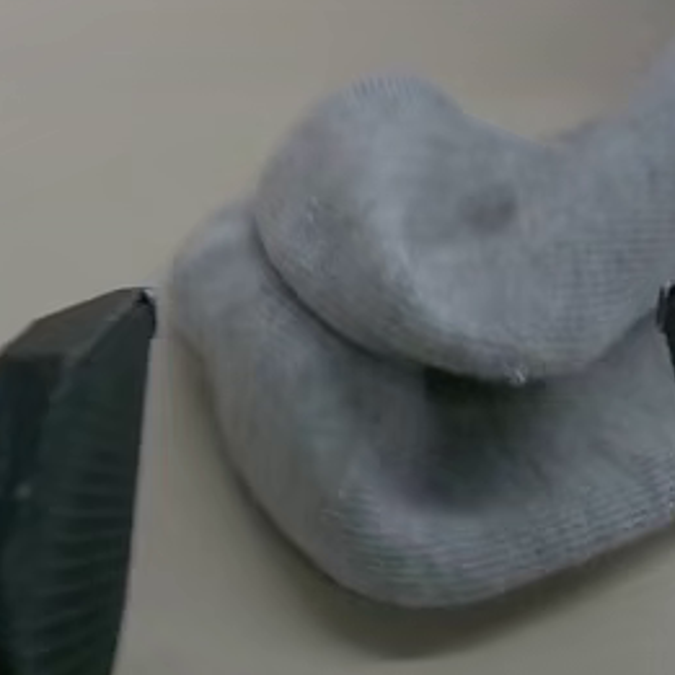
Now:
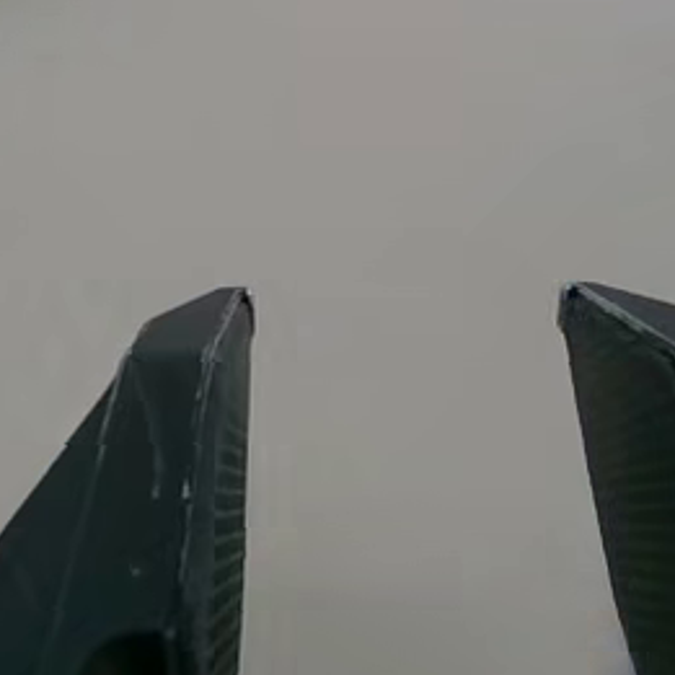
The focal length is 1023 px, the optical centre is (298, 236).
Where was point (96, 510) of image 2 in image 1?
on the gripper
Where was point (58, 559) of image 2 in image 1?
on the gripper
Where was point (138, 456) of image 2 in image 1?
on the gripper
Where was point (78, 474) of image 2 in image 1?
on the gripper
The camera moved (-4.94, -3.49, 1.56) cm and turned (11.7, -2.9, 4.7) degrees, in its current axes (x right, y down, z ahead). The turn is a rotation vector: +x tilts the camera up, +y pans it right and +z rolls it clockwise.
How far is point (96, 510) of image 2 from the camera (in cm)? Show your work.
In image 1: it moves with the camera, so can't triangulate
Depth by eye ~ 6.5 cm
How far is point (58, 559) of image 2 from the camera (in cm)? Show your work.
In image 1: it moves with the camera, so can't triangulate
Depth by eye ~ 6.3 cm
